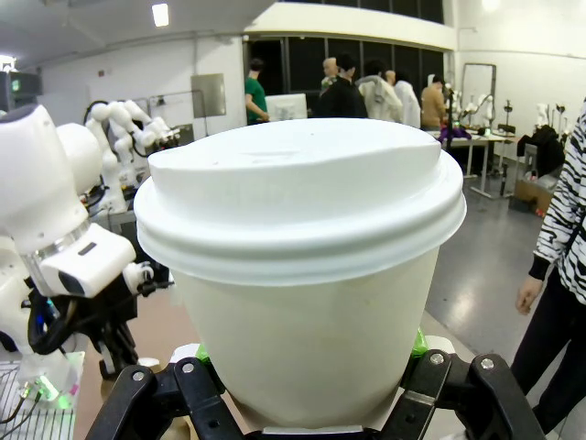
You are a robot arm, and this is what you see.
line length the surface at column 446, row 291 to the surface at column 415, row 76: 574 centimeters
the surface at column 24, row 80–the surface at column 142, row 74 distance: 224 centimeters
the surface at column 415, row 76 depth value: 638 centimeters
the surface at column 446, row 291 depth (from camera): 229 centimeters
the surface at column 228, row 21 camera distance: 461 centimeters
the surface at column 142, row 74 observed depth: 508 centimeters
